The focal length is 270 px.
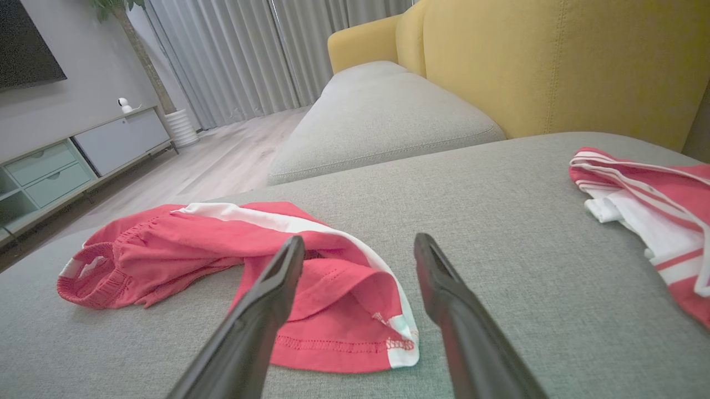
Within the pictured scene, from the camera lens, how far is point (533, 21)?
0.449 m

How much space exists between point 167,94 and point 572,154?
3.668 m

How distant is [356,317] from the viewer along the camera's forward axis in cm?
18.4

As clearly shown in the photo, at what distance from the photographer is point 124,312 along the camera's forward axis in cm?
24.3

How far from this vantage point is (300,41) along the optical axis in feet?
10.367

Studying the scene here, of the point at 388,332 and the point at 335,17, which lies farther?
the point at 335,17

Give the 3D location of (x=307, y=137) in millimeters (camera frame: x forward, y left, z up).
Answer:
(706, 126, 217)

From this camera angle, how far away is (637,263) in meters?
0.177

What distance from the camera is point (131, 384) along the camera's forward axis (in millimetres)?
184

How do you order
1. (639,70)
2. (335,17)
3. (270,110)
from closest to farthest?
1. (639,70)
2. (335,17)
3. (270,110)

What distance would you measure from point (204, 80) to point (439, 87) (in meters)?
3.567

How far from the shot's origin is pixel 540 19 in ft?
1.425

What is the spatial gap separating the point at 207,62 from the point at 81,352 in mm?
4015

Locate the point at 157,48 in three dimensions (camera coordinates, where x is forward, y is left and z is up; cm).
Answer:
(310.2, 232.2, 203.6)

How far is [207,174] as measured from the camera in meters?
1.911

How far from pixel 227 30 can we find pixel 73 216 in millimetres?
2567

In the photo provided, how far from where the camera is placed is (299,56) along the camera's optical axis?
10.653 ft

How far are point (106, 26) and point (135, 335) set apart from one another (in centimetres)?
371.1

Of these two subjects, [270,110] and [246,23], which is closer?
[246,23]

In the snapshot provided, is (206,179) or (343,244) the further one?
(206,179)

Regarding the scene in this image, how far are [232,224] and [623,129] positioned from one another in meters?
0.667

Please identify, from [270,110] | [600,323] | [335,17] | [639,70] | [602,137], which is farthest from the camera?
[270,110]

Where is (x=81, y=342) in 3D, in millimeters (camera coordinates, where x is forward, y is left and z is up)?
(226, 239, -106)
